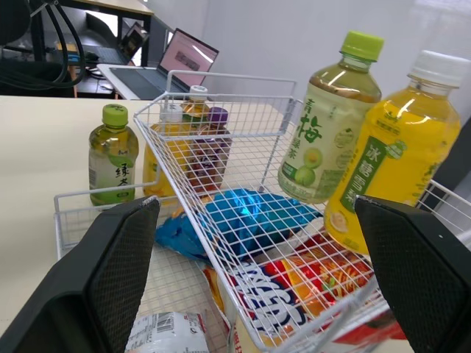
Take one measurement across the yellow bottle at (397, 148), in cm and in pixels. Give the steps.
Real span: about 15.0 cm
Edge pixels: (338, 240), (457, 57)
Span in pixels = sqrt((457 - 338)^2 + (240 - 57)^2) = 218 px
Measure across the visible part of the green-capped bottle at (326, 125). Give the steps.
Real span: about 15.0 cm
Edge pixels: (292, 196), (371, 35)
Span in pixels = sqrt((371 - 292)^2 + (196 - 35)^2) = 179 px
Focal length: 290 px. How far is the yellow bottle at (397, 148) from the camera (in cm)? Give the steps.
Distance = focal length * real span / span in pixels = 290 * 15.0 / 218 = 20.0 cm
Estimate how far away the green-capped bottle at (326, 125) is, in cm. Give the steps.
Distance = focal length * real span / span in pixels = 290 * 15.0 / 179 = 24.3 cm
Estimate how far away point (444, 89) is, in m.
0.185
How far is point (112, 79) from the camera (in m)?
1.101
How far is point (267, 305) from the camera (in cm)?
24.9
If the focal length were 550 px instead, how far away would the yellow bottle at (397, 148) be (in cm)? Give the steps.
Distance = focal length * real span / span in pixels = 550 * 15.0 / 218 = 37.8 cm
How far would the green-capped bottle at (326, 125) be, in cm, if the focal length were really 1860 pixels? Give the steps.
Distance = focal length * real span / span in pixels = 1860 * 15.0 / 179 = 155.9 cm
